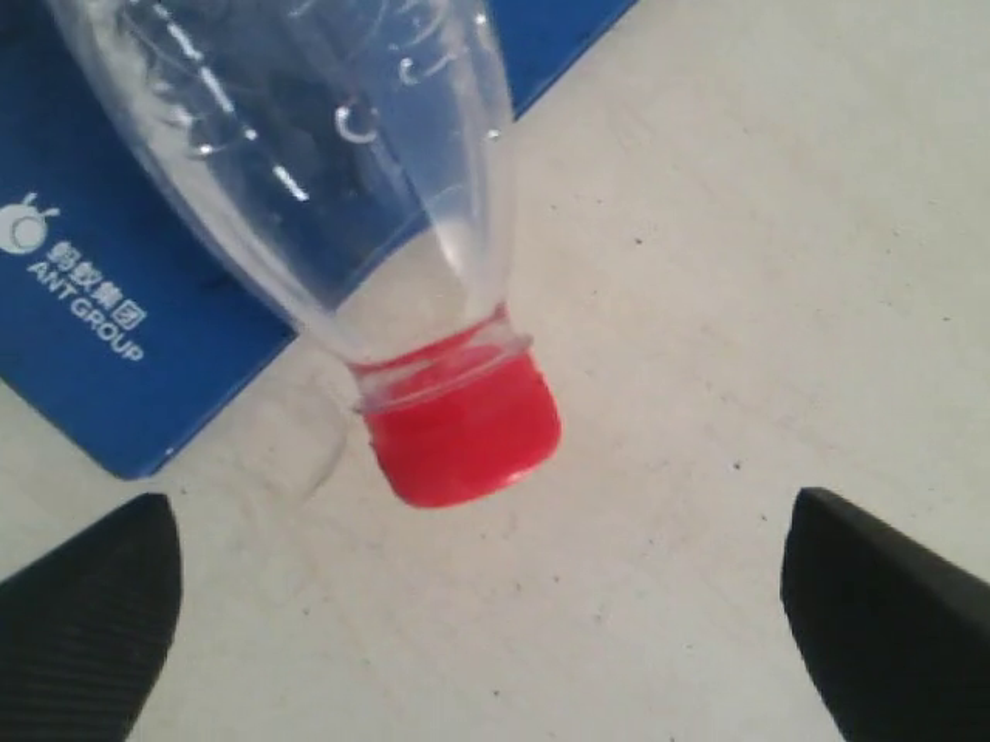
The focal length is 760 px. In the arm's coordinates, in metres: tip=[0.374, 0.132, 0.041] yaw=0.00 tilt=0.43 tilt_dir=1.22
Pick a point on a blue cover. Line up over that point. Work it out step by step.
Blue cover: pixel (132, 339)
Where the gripper would land: (450, 490)
Error right in the picture ≈ -0.063 m
Error up in the picture ≈ 0.032 m
Picture right, in the arm's axes = (cos(yaw), sin(yaw)) = (cos(0.00), sin(0.00)) = (1.000, 0.000)
Picture up, in the arm's axes = (-sin(yaw), cos(yaw)) = (0.000, 1.000)
Move = error right × picture right + error up × picture up = -0.063 × (1.000, 0.000) + 0.032 × (0.000, 1.000) = (-0.063, 0.032) m
New position = tip + move = (0.374, 0.132) + (-0.063, 0.032) = (0.311, 0.164) m
Length of the move = √((-0.063)² + 0.032²) = 0.071 m
Lined up before moving (within 0.02 m)? 0.071 ≥ 0.02, so no
